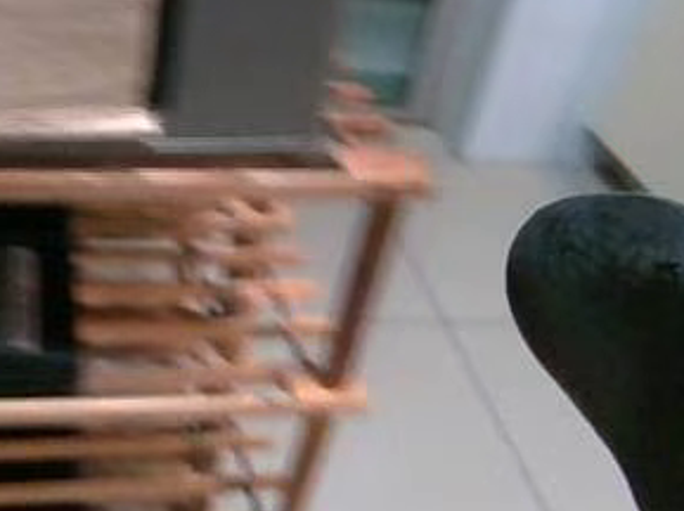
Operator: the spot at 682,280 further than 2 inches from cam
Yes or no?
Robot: yes
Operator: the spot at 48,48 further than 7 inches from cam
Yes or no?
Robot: yes
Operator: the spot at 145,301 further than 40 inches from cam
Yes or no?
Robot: no
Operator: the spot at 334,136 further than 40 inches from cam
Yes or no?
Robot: no
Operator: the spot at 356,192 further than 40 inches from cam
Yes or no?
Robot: no
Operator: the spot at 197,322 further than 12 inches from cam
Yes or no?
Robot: yes
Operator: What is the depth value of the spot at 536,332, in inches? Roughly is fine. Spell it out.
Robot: four inches
